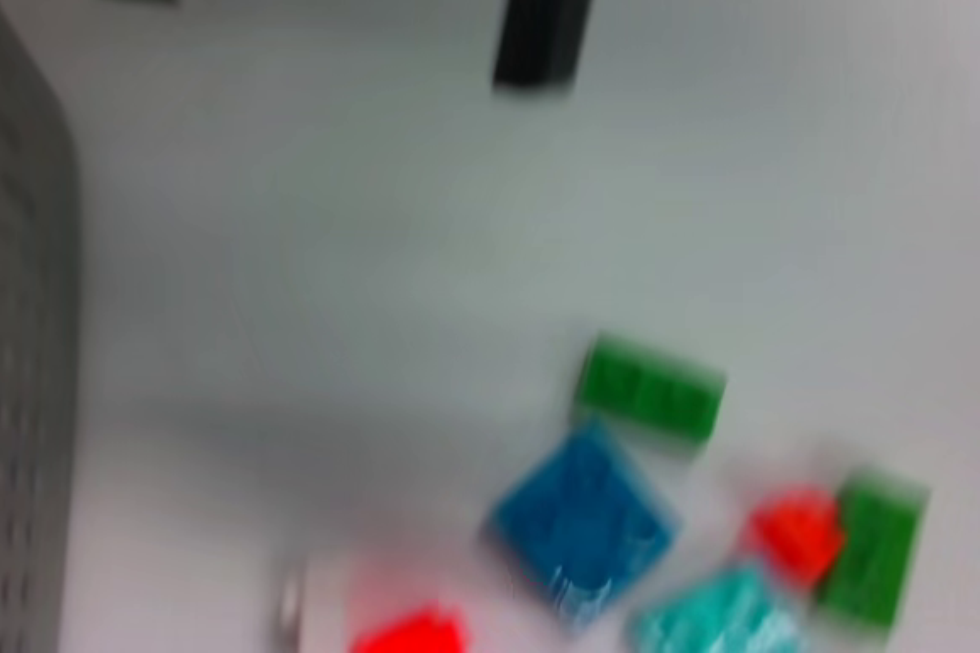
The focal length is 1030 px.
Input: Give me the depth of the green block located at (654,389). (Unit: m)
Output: 0.243 m from the camera.
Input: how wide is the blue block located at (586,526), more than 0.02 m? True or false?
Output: true
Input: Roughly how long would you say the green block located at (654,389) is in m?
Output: 0.032 m end to end.
